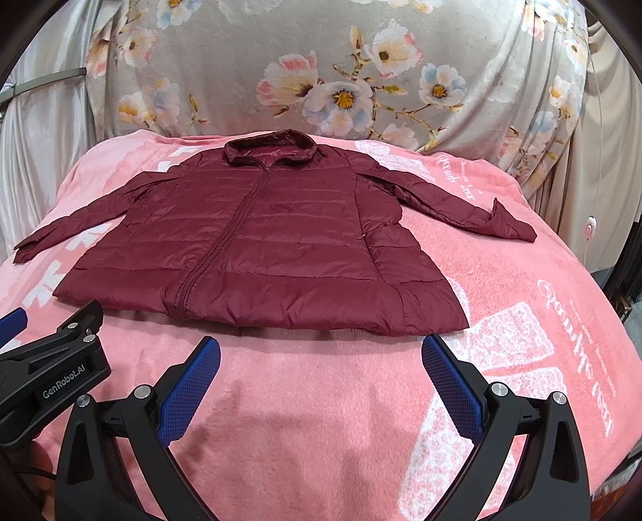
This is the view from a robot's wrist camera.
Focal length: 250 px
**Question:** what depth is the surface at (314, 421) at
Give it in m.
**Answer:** approximately 0.162m

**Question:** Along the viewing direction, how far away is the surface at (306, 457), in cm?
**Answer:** approximately 13.9cm

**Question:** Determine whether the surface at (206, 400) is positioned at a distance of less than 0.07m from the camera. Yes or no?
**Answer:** no

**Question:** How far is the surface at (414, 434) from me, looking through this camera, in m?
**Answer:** approximately 0.154m

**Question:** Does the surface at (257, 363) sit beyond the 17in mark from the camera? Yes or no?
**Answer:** no

